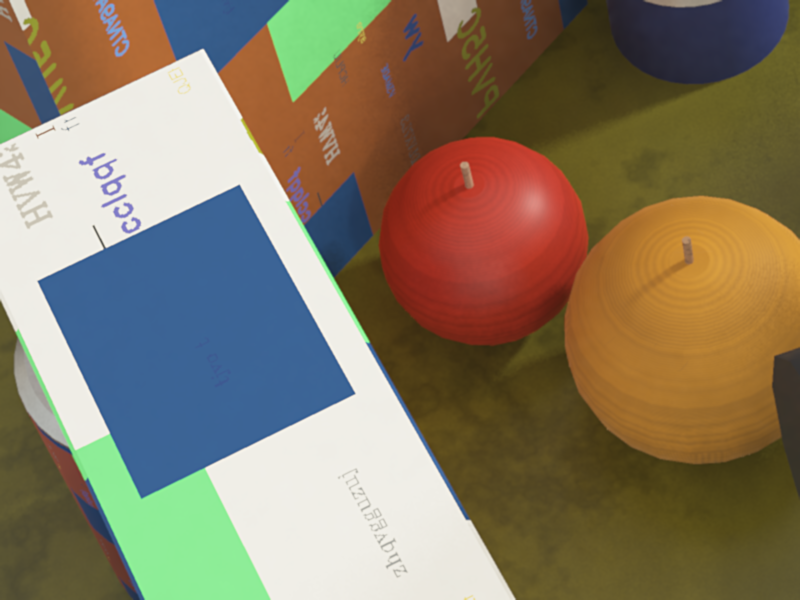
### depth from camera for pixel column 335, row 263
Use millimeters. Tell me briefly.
From the lens, pixel column 335, row 263 is about 858 mm away.

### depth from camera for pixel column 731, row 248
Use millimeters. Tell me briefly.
From the lens, pixel column 731, row 248 is about 757 mm away.

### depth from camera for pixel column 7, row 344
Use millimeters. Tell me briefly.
From the lens, pixel column 7, row 344 is about 870 mm away.

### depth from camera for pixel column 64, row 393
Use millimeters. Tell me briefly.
From the lens, pixel column 64, row 393 is about 496 mm away.

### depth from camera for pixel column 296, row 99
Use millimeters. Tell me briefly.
From the lens, pixel column 296, row 99 is about 794 mm away.

